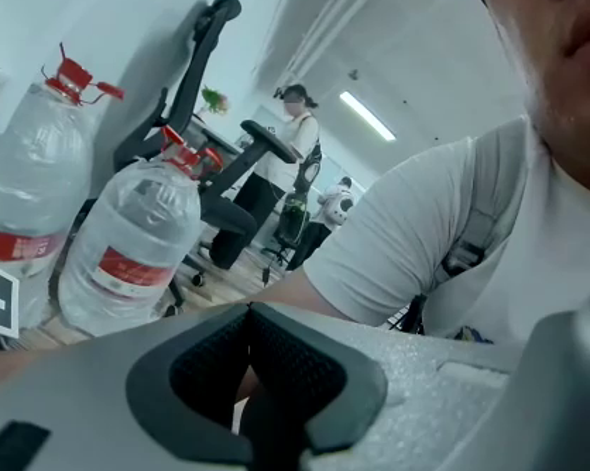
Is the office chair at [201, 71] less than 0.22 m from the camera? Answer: nope
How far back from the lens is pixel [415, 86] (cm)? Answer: 263.9 cm
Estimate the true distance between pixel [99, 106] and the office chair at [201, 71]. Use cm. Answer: 38.1 cm
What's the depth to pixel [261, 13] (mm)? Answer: 1156 mm
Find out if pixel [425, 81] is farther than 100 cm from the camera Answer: yep
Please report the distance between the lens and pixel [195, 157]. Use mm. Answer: 458 mm
